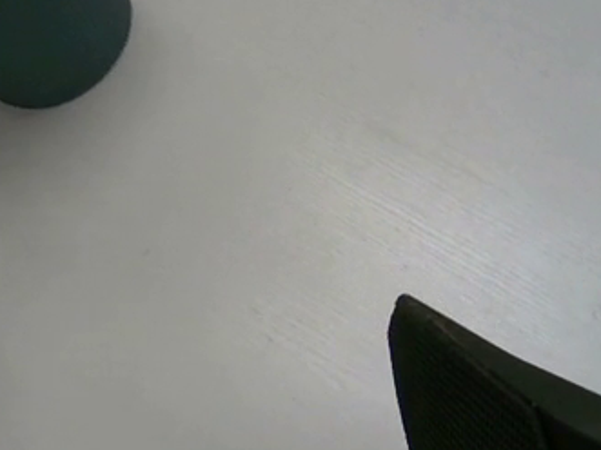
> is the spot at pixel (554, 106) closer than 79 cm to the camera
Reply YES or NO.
YES
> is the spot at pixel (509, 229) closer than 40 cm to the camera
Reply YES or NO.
NO
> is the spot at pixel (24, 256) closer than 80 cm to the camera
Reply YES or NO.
YES
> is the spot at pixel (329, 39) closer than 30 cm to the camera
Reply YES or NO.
NO
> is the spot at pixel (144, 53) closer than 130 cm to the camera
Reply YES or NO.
YES
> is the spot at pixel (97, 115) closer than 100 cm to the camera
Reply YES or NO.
YES
